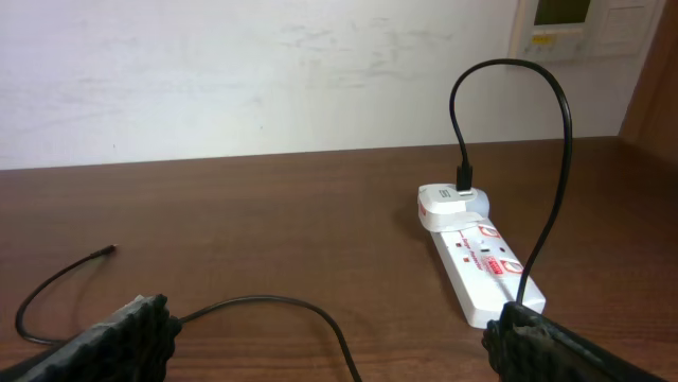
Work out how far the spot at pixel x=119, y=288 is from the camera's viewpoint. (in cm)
About 34.8 centimeters.
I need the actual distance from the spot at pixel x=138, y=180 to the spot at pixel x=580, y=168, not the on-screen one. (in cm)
That's roughly 71.0 centimeters.
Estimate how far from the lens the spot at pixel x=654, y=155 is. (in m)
0.569 meters from the camera.
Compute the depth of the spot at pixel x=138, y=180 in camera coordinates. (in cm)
Approximately 56.0 centimeters.
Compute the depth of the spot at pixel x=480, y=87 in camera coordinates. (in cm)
Its depth is about 58.8 centimeters.
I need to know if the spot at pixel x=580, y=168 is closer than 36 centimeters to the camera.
no
